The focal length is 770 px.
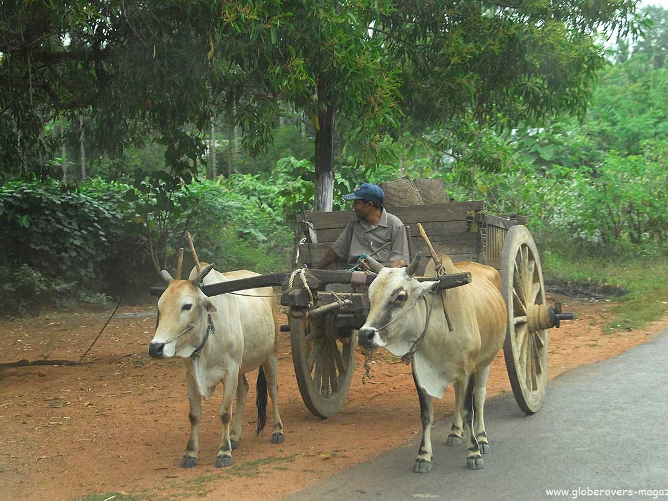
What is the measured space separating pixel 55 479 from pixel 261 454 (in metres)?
1.43

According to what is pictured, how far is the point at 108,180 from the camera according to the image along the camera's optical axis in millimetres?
12432

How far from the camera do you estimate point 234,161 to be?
22.6 m

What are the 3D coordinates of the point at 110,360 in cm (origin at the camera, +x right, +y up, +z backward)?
(-286, -141, -991)

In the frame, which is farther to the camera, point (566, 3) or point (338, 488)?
point (566, 3)

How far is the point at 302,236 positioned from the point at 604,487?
3.42m

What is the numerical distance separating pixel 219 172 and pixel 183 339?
18.7 meters

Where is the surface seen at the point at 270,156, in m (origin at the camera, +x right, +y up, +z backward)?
(-1.70, 2.50, -20.59)

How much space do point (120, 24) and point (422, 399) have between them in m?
4.83

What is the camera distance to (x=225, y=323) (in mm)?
5591

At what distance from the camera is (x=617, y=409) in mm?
6304

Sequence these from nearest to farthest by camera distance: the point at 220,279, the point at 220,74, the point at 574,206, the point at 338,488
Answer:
the point at 338,488 → the point at 220,279 → the point at 220,74 → the point at 574,206

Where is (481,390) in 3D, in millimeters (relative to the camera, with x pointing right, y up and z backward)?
(1062, -1008, -5532)

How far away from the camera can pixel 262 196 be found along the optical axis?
17762 mm

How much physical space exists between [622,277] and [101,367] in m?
9.31

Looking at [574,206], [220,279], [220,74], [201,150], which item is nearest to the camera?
[220,279]

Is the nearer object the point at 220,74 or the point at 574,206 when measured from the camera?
the point at 220,74

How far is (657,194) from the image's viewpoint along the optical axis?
51.0 ft

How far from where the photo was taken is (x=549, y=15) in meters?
9.53

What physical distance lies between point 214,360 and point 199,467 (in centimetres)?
75

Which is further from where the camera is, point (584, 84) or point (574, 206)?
point (574, 206)

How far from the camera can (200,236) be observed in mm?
14549

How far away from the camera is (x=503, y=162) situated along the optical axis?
422 inches
